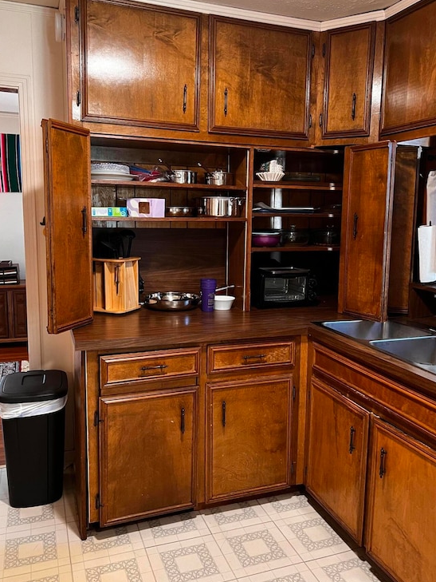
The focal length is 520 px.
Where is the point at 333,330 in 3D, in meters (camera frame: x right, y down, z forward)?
(0.54, 0.18, 2.38)

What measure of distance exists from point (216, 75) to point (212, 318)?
1.20m

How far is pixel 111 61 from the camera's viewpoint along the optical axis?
239 cm

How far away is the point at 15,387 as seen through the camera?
2.52 meters

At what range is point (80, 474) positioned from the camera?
7.56ft

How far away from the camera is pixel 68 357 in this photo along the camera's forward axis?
9.63 feet

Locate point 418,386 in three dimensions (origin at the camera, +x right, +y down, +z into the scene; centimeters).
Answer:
(69, 33, 176)

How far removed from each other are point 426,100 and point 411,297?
3.11 feet

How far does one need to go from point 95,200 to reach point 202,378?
1.12m

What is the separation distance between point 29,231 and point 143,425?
1.26 meters

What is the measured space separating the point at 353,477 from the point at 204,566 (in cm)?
72

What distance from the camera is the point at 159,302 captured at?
2696 millimetres

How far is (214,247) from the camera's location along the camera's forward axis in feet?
9.92

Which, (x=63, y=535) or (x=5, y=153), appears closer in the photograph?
(x=63, y=535)

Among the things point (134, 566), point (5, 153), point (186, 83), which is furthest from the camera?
point (5, 153)

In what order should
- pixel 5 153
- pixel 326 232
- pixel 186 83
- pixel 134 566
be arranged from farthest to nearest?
pixel 5 153 > pixel 326 232 > pixel 186 83 > pixel 134 566

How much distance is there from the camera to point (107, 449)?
2214mm

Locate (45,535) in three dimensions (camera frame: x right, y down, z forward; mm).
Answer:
(-775, 1094, 2328)

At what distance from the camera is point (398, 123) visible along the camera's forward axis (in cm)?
246

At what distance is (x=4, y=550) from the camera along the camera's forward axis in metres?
2.23

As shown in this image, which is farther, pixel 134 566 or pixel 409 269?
pixel 409 269

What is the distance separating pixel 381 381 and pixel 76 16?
2042mm

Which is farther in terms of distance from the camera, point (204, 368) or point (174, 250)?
point (174, 250)
